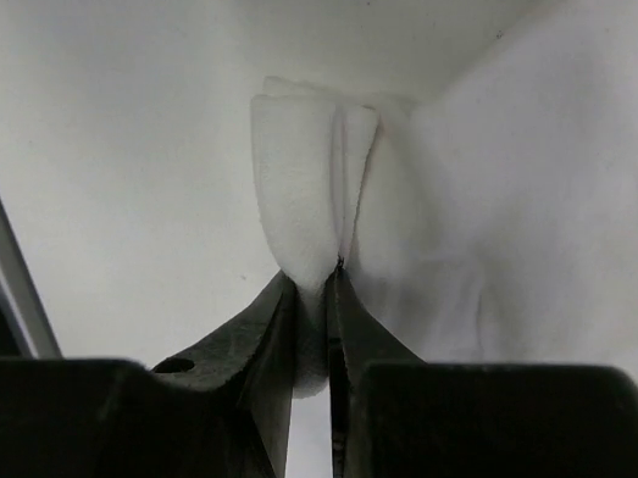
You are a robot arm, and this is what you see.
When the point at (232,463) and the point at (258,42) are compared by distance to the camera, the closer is the point at (232,463).
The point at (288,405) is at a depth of 0.122 m.
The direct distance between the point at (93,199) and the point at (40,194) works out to 0.027 m.
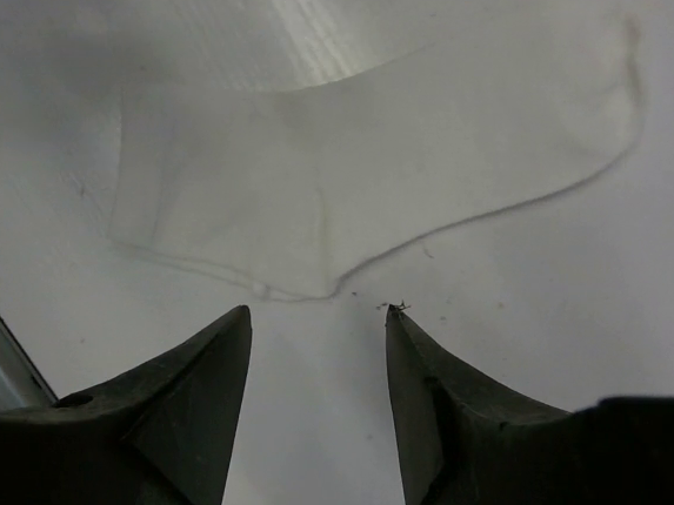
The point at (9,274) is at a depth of 0.244 m.
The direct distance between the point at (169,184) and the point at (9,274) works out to 0.100 m.
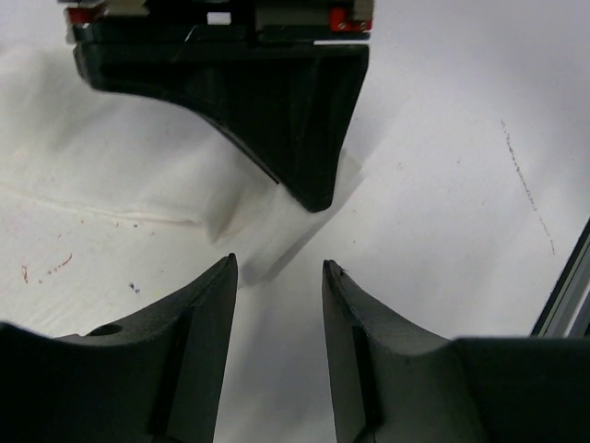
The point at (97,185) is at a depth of 0.195 m.
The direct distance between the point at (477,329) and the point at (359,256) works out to 0.078 m.
